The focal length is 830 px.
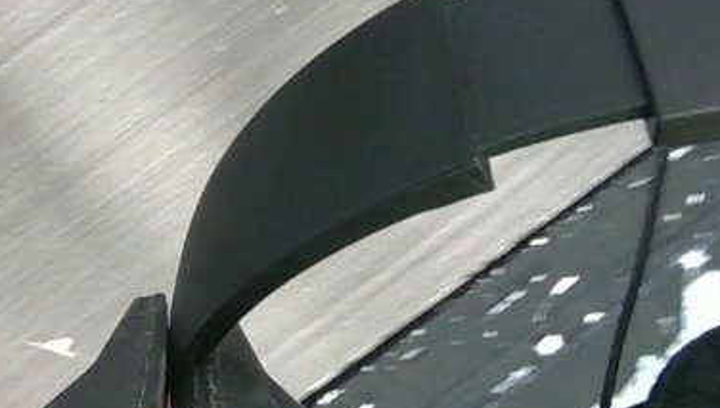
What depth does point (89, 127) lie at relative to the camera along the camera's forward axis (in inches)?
14.98

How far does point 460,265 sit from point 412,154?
38.1 cm

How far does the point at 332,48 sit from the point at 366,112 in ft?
0.04

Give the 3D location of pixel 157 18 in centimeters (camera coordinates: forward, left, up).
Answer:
(38.5, 9.6, 8.9)

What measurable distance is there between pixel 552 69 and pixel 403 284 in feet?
1.22

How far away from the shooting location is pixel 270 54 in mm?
407

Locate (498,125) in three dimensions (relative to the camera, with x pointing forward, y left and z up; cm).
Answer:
(8.2, -1.2, 0.7)

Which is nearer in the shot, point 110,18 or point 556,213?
point 110,18

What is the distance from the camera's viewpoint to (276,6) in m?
0.41

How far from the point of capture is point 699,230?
504mm

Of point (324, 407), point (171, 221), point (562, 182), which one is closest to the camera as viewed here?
point (171, 221)

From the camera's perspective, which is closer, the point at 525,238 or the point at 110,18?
the point at 110,18

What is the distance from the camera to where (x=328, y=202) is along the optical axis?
0.09m

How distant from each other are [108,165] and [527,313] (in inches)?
9.48

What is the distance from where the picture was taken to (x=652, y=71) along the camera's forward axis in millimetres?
79

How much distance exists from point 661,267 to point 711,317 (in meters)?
0.05

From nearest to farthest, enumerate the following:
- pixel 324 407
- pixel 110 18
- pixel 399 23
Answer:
pixel 399 23 → pixel 110 18 → pixel 324 407

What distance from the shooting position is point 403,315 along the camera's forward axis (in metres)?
0.45

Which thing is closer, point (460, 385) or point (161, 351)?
point (161, 351)

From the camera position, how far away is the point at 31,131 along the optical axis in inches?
14.60

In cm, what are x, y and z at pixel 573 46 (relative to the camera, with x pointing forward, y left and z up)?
(8.3, -1.9, 1.5)

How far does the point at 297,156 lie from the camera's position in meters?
0.09

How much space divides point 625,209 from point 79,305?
0.978 feet
